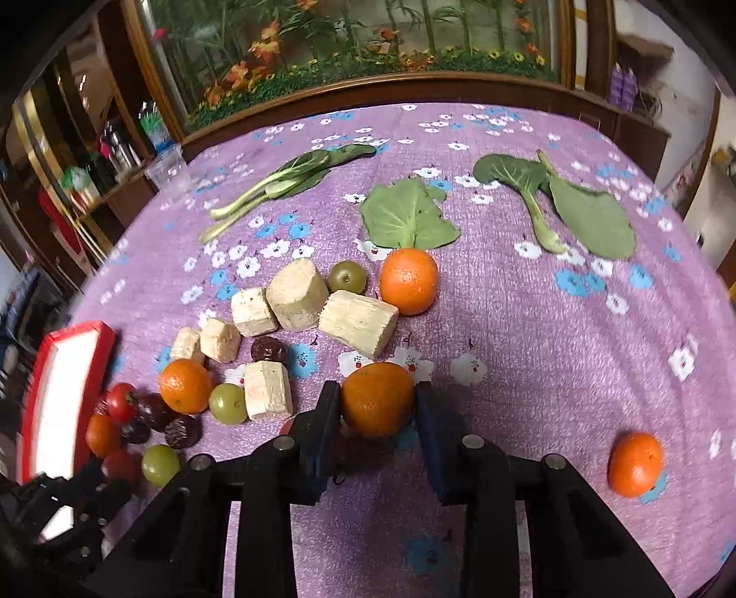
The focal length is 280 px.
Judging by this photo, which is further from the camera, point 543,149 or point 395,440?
point 543,149

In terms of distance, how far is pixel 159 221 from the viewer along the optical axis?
13.20 inches

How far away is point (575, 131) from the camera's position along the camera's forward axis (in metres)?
0.307

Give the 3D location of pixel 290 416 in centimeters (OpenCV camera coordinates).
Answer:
(-4.6, 5.4, 14.1)

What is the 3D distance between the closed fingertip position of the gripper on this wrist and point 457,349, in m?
0.050

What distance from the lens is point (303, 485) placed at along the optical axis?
2.56 inches

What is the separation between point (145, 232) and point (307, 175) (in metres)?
0.300

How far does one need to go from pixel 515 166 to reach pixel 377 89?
95.0 cm

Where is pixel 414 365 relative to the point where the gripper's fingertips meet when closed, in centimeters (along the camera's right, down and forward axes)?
(2.0, -1.1, 1.8)

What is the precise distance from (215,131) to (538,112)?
1.264 metres

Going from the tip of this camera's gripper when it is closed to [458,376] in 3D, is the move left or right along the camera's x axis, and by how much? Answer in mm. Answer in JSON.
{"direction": "right", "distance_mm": 42}

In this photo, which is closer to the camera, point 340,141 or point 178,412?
point 178,412

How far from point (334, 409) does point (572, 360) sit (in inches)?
5.15

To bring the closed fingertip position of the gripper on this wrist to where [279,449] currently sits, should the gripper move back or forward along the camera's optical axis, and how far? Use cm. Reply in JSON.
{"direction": "back", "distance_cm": 5.6}

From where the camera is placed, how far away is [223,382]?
0.522 feet

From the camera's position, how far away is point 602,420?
4.24 inches

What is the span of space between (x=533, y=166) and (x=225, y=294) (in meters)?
0.315

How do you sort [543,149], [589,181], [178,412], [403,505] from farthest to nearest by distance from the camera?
[543,149] > [589,181] > [178,412] > [403,505]

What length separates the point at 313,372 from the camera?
15.5 centimetres

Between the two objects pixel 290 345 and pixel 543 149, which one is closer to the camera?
pixel 290 345

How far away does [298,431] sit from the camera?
8.4cm

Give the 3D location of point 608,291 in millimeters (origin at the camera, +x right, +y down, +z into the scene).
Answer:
(166, -18, 151)

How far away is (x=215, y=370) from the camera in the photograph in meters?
0.165

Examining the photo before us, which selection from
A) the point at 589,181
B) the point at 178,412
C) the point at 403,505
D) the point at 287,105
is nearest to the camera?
the point at 403,505

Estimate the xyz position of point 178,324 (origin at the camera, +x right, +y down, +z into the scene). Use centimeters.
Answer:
(-16.7, 0.7, 19.7)

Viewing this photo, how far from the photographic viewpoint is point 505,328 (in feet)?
0.497

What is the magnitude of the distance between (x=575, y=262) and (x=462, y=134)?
25.8cm
